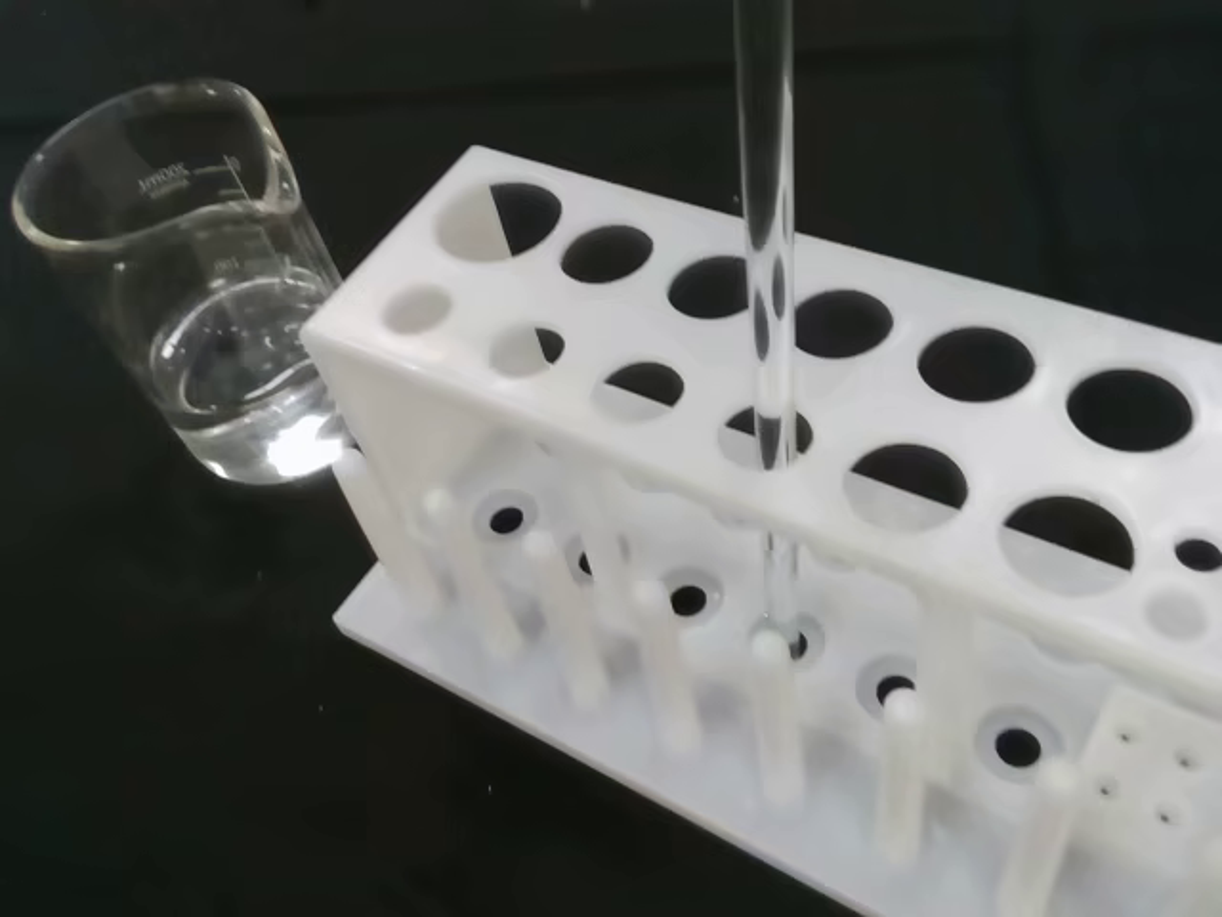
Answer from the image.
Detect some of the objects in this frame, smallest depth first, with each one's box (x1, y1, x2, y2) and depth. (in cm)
- clear glass rod: [735, 0, 802, 657], 14.1 cm
- white plastic test tube rack: [304, 149, 1222, 917], 21.7 cm
- clear glass beaker: [11, 80, 346, 483], 34.3 cm

